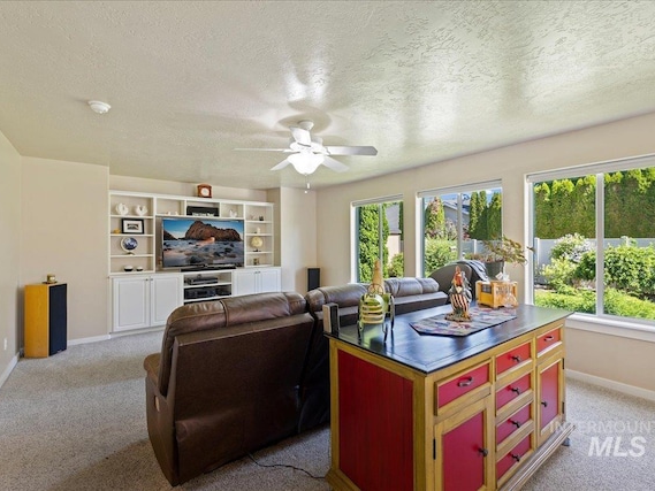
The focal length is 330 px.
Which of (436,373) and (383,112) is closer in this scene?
(436,373)

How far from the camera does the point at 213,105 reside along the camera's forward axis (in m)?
2.62

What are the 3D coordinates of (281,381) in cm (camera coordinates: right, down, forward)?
(-29, 85, 203)

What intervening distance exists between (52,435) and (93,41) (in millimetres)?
2639

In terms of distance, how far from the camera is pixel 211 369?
1.71 meters

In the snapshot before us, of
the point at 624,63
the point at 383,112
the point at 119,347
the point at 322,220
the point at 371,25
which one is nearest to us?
the point at 371,25

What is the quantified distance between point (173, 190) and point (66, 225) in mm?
1819

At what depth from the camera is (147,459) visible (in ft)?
6.78

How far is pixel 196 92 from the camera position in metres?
2.40

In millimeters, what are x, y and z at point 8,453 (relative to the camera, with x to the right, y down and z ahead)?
(-2106, 1375, 2126)

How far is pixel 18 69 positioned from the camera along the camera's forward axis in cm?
205

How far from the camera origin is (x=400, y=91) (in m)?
2.42

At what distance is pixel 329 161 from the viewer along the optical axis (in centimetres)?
325

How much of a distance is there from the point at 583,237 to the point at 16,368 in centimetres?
626

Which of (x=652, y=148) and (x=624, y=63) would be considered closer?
(x=624, y=63)

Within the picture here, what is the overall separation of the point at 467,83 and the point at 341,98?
91 cm

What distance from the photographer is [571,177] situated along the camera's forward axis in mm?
3477

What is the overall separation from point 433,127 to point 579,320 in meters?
2.44

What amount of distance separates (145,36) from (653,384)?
181 inches

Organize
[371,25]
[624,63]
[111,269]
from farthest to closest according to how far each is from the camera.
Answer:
[111,269] > [624,63] > [371,25]

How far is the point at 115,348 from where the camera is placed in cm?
422

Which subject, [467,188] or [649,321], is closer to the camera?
[649,321]

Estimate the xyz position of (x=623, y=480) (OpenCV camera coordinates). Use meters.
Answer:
(1.72, 1.36, 1.91)
